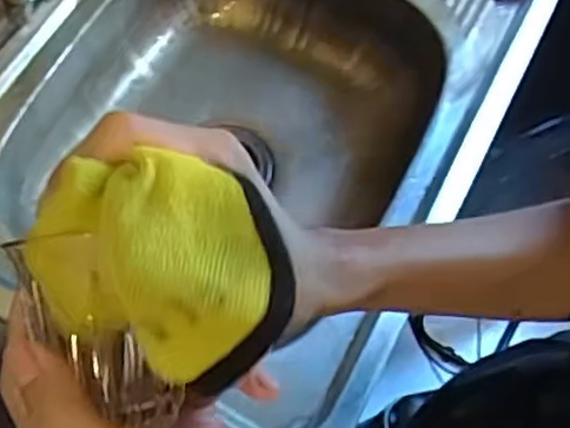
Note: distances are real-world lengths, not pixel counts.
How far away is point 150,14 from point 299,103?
21.7 centimetres

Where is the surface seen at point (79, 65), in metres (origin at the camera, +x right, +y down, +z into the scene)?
(-0.229, -0.165, 0.841)

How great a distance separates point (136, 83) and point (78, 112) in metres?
0.090

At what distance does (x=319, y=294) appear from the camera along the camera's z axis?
331 millimetres

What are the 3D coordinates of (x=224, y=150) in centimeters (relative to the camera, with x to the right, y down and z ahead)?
(-2.4, -2.4, 29.4)

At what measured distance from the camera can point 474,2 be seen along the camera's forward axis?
871 millimetres

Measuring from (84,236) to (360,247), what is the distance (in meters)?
0.143

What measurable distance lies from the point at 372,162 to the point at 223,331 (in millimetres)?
667

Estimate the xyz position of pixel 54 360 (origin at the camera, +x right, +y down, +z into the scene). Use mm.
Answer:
(-79, 50, 265)

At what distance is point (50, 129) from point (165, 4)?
9.01 inches

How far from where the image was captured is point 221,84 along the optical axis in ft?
3.124

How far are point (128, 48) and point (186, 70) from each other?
75 mm

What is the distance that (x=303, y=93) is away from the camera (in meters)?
0.971

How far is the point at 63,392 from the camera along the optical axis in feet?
0.851

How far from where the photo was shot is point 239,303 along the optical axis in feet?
0.814

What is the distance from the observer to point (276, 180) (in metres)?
0.927

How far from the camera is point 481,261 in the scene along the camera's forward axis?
0.383 metres

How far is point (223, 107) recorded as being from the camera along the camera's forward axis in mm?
963
